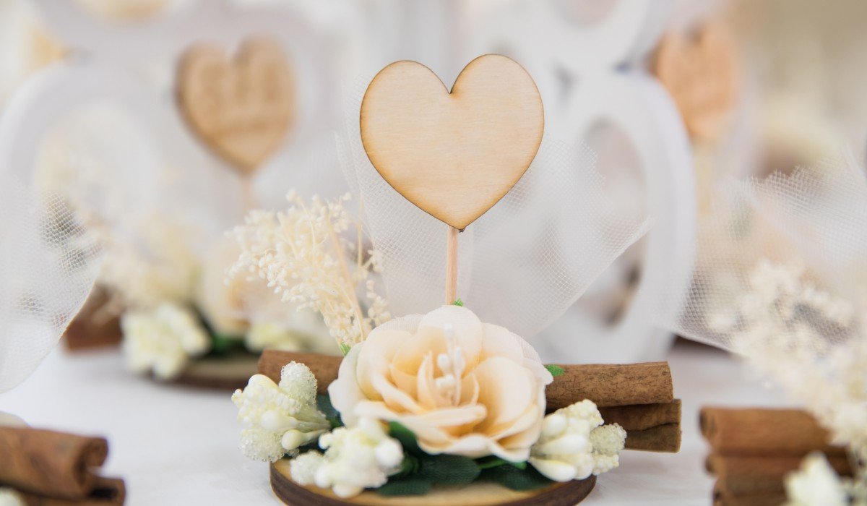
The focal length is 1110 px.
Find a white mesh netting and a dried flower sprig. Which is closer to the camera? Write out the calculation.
White mesh netting: pixel (499, 241), depth ≈ 23.4 cm
Dried flower sprig: pixel (315, 263), depth ≈ 21.2 cm
Compare the depths: 21.2 < 23.4
Closer: dried flower sprig
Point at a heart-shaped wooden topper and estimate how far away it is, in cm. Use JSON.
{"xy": [452, 134], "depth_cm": 20.4}
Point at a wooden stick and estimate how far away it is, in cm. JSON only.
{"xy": [451, 264], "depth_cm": 21.1}
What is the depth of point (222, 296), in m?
0.283
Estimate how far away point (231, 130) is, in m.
0.326
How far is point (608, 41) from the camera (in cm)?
26.6
